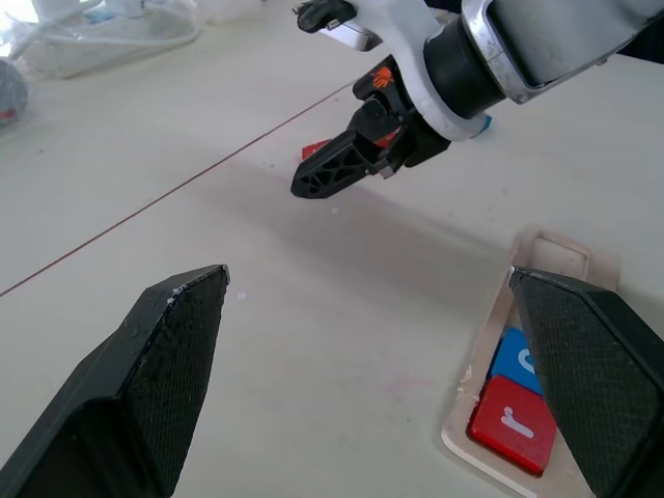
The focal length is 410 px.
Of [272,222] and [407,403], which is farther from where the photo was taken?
[272,222]

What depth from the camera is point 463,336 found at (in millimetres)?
206

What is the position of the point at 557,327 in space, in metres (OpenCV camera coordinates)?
(0.046, 0.015, 0.081)

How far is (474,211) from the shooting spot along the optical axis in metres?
0.277

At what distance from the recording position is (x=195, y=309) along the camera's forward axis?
79 mm

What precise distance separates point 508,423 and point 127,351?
0.523 ft

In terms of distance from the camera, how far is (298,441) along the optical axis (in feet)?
0.529

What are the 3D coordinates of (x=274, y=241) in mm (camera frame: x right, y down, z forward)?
(-33, -7, 239)

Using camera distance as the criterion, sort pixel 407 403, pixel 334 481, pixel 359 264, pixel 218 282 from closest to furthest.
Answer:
pixel 218 282, pixel 334 481, pixel 407 403, pixel 359 264

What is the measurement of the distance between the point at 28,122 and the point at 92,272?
19.1 centimetres

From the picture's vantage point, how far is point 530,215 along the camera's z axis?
27.8 cm

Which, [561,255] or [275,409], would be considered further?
[561,255]

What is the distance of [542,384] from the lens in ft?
0.285

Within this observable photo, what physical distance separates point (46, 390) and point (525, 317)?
0.181 meters

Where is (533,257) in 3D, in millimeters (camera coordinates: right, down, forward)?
(125, 3, 247)

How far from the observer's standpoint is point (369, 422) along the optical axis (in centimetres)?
17.1

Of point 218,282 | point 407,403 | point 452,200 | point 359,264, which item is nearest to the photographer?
point 218,282

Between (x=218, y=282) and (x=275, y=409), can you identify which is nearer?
(x=218, y=282)

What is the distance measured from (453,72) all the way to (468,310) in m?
0.121

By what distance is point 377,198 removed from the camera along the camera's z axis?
0.278 metres

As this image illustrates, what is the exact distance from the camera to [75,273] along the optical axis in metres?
0.211

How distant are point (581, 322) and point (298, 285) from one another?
15.7 cm

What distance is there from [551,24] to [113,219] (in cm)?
24.5
